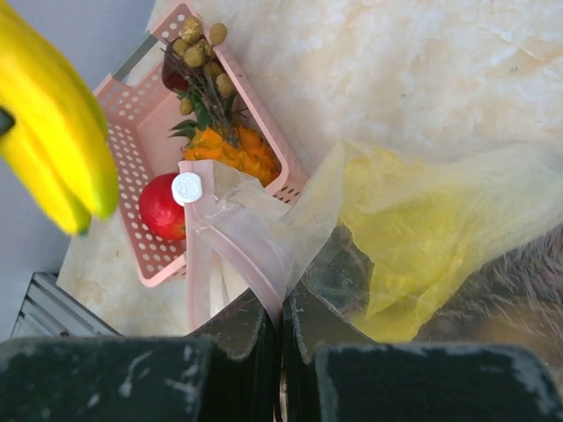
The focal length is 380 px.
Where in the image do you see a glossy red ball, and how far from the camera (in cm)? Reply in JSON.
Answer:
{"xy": [162, 208], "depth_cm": 43.5}

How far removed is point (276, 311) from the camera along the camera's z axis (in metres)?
0.097

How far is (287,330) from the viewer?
89 mm

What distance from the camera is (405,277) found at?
1.049 feet

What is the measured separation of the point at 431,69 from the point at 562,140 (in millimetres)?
138

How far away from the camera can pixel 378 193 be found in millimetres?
348

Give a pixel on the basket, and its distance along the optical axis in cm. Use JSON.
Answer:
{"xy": [134, 105], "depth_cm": 55.7}

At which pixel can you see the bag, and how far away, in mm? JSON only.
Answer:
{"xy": [534, 168], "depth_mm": 310}

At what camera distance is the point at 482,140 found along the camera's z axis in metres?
0.347

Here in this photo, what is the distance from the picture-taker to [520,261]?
297mm

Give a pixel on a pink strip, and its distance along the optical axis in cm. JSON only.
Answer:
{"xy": [227, 242], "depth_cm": 12.0}

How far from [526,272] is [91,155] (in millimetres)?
325

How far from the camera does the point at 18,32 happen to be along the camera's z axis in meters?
0.215

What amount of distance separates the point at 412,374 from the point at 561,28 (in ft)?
1.384

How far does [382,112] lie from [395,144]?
0.039 m

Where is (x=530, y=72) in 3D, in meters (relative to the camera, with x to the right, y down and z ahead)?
(0.226, -0.126, 0.337)

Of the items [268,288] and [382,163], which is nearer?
[268,288]

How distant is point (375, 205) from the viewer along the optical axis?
1.123 feet

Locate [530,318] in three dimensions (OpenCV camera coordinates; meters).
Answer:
(0.188, 0.081, 0.278)

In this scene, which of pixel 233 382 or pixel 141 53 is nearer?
pixel 233 382

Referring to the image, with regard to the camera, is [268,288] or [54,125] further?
[54,125]
